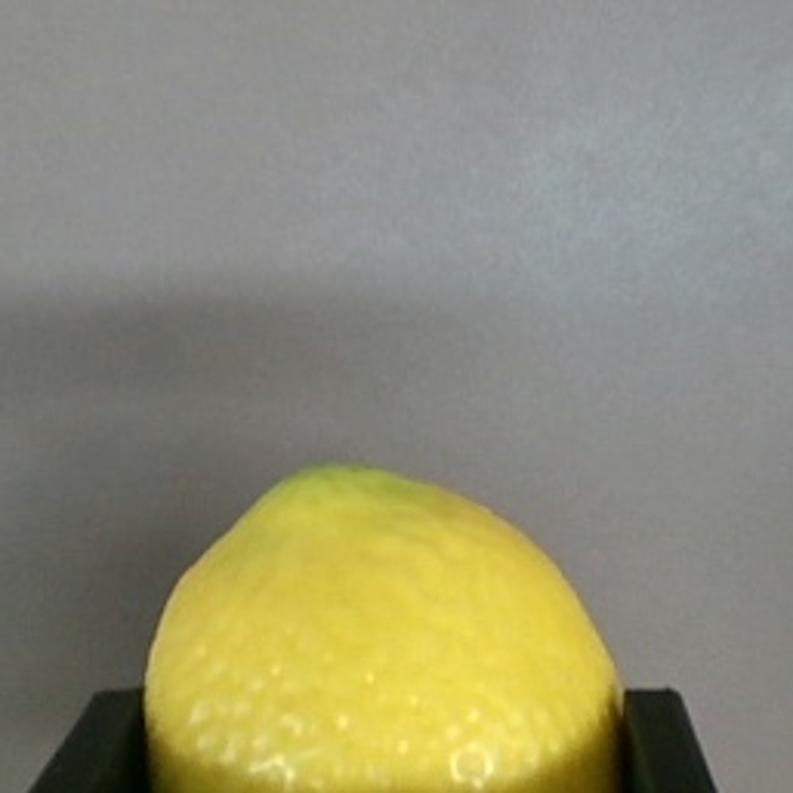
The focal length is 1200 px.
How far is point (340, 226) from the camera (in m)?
0.329
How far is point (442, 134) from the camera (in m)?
0.330
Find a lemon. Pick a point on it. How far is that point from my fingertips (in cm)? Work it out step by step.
Where the fingertips would meet: pixel (388, 736), depth: about 16.4 cm
Lemon: pixel (381, 683), depth: about 13.5 cm
Ahead = object depth - fingertip depth = 13.5 - 16.4 = -2.9 cm
Right of the fingertips: about 0.1 cm
Down from the fingertips: about -1.7 cm
Straight-line distance = sqrt(ahead^2 + right^2 + down^2) = sqrt((-2.9)^2 + 0.1^2 + (-1.7)^2) = 3.4 cm
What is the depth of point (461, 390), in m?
0.331
